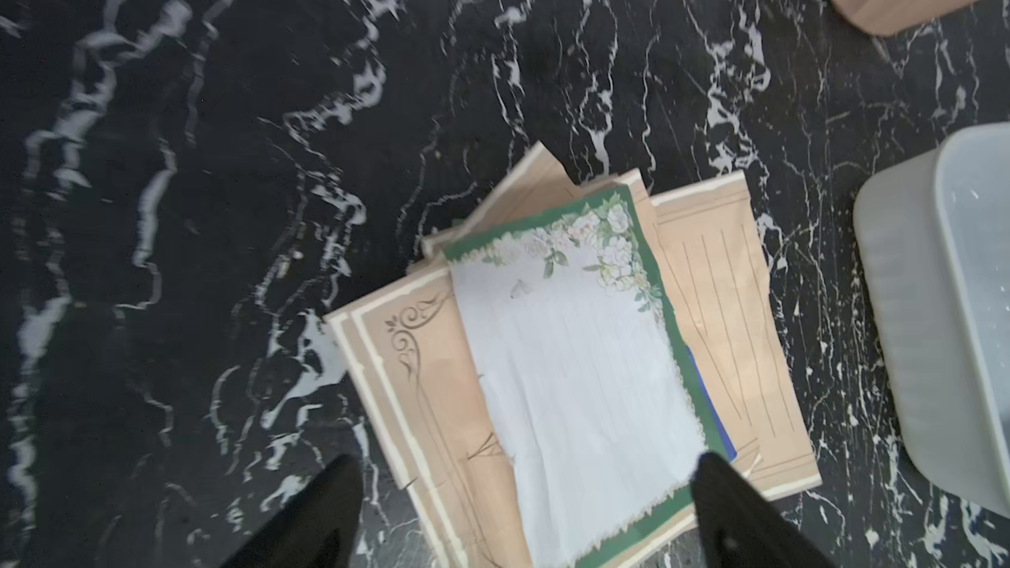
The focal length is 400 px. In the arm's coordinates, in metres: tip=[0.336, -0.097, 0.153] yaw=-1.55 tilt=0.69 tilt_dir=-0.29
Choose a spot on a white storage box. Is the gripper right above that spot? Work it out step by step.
White storage box: pixel (983, 225)
Spot straight below the gripper: (475, 396)
Error right in the image ≈ 0.400 m
Error up in the image ≈ 0.109 m
Image right, in the arm's axes = (cos(yaw), sin(yaw)) = (cos(-1.55), sin(-1.55)) = (0.021, -1.000)
Image up, in the arm's axes = (-sin(yaw), cos(yaw)) = (1.000, 0.021)
Move = error right × image right + error up × image up = 0.400 × (0.021, -1.000) + 0.109 × (1.000, 0.021) = (0.117, -0.398) m
New position = tip + move = (0.336, -0.097) + (0.117, -0.398) = (0.453, -0.495) m
Distance to move = √(0.117² + (-0.398)²) = 0.415 m
Lined up (within 0.02 m)? 0.415 ≥ 0.02, so no
